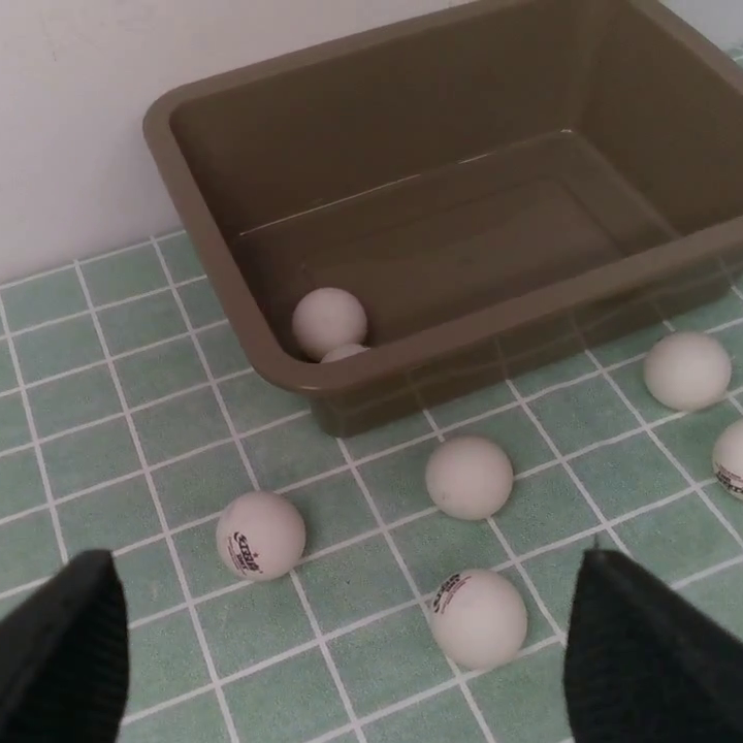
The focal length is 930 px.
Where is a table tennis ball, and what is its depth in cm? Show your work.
Position in the image: (481, 620)
Edges: (479, 570), (479, 669)
Size in pixels = 669 - 570 = 99 px
True size ≈ 3.9 cm
Depth = focal length · true size / size in pixels = 930 · 3.9 / 99 = 36.6 cm
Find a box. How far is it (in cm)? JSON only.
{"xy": [509, 163], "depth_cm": 59.6}
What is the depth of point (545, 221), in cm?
56.0
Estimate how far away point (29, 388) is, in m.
0.50
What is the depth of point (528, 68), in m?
0.57
